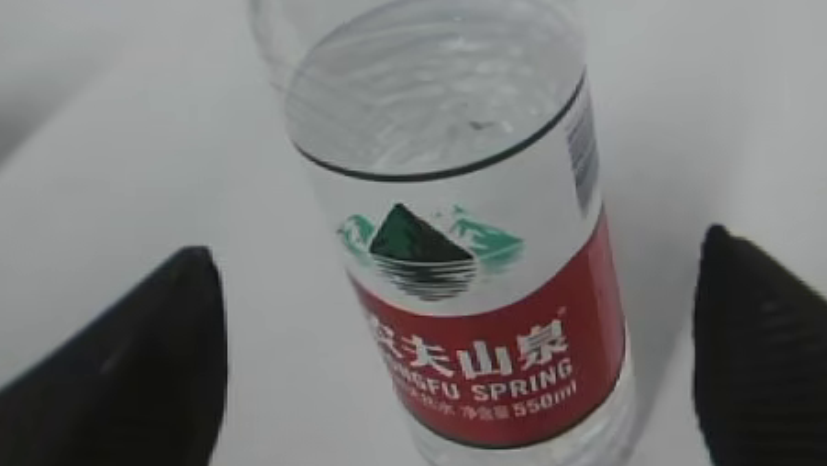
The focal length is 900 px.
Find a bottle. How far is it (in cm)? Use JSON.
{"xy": [485, 355], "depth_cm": 19.3}
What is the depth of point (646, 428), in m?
0.25
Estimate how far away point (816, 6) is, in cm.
38.6
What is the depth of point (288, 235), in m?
0.34
